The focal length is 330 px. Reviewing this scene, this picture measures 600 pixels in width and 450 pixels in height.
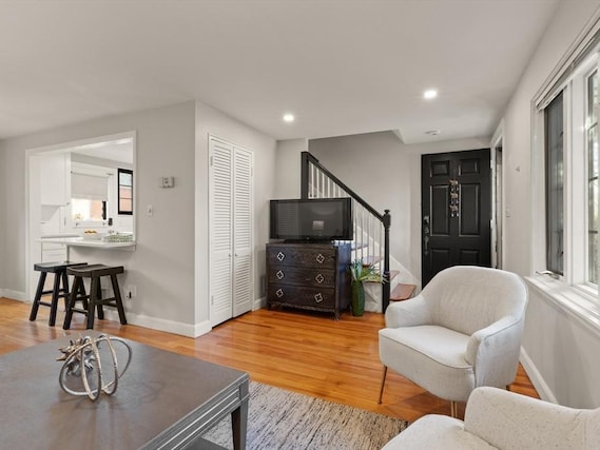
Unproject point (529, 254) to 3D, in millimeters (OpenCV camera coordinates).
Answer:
(1670, 214, 2359)

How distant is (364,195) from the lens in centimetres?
542

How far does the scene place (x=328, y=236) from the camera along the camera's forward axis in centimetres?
403

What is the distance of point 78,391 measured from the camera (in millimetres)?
1282

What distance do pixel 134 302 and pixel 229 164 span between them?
5.99ft

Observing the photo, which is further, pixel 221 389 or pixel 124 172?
pixel 124 172

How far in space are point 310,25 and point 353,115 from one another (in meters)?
1.70

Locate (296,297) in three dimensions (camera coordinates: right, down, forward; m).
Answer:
(-0.04, 0.89, 4.00)

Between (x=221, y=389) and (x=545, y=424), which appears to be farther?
(x=221, y=389)

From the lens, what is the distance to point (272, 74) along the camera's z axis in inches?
102

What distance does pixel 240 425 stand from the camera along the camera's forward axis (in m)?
1.41

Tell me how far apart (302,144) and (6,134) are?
405 centimetres

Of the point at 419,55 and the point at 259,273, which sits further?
the point at 259,273

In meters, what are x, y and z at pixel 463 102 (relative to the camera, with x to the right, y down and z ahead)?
(1.58, -1.18, 3.16)

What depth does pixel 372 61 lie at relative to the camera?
2371mm

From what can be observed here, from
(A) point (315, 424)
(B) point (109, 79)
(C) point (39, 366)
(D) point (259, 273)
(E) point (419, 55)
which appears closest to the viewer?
(C) point (39, 366)

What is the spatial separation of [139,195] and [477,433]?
3.48 metres

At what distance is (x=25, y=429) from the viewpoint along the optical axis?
106 centimetres

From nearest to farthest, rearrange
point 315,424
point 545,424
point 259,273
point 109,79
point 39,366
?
point 545,424
point 39,366
point 315,424
point 109,79
point 259,273

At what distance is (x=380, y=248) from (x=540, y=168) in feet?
7.49

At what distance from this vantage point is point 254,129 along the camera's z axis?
13.5 feet

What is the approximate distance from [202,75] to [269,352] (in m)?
2.36

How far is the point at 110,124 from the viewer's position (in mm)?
3703
